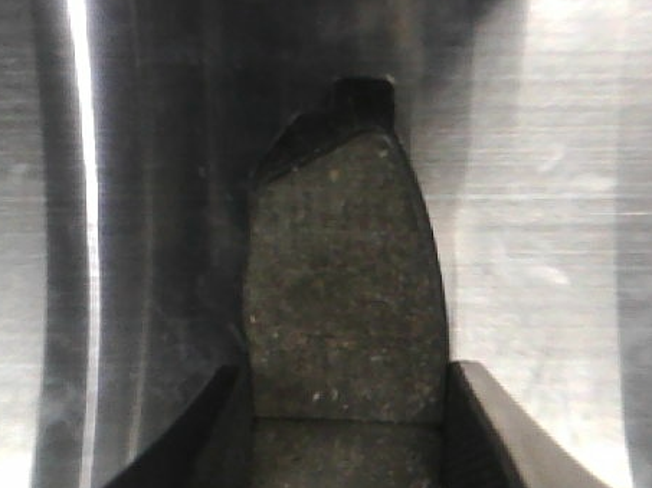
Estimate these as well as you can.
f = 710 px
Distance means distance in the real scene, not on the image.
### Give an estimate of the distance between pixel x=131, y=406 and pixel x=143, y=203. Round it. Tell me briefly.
4 centimetres

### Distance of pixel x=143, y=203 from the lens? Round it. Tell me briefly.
13 centimetres or so.

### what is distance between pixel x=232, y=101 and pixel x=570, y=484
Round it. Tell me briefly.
roughly 8 centimetres

